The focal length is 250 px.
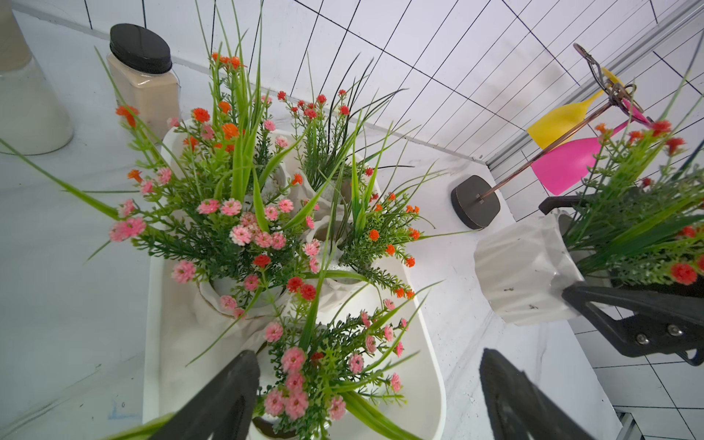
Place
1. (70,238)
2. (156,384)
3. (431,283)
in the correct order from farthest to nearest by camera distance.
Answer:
(431,283) → (70,238) → (156,384)

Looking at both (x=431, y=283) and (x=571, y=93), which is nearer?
(x=431, y=283)

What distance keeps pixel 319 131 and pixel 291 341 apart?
19.0cm

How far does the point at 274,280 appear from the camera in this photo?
6.53 inches

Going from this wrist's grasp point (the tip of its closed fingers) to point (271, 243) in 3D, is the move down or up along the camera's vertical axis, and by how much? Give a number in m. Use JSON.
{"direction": "up", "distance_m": 0.036}

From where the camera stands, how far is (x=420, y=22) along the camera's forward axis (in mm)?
433

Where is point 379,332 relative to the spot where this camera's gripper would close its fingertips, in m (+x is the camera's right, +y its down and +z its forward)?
(0.011, 0.019, 0.069)

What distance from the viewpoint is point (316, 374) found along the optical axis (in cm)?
13.6

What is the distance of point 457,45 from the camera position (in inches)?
19.16

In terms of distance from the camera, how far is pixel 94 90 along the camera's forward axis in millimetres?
282

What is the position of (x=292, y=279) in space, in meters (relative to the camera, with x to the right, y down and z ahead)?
(-0.041, 0.033, 0.146)

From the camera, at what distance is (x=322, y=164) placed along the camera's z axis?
0.893 ft

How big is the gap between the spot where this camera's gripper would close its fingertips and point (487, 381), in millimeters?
45

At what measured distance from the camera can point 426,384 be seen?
27.3 centimetres

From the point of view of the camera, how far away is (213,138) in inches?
6.48

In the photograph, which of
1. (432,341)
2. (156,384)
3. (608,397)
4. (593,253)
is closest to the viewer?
(156,384)

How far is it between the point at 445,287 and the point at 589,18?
60.4cm

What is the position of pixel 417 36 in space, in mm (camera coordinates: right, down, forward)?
(101, -317, 454)

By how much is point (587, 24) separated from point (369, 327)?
0.749 m

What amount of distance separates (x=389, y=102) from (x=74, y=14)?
493 mm

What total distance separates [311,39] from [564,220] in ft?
1.419

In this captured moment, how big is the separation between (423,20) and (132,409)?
596 mm

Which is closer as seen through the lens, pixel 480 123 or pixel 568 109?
pixel 568 109

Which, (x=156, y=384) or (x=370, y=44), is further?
(x=370, y=44)

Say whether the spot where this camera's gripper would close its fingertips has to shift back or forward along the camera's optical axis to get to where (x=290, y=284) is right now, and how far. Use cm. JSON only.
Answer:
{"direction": "forward", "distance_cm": 4.8}

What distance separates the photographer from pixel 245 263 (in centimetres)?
16.3

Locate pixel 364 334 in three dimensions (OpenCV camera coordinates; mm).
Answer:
(1, 70, 162)
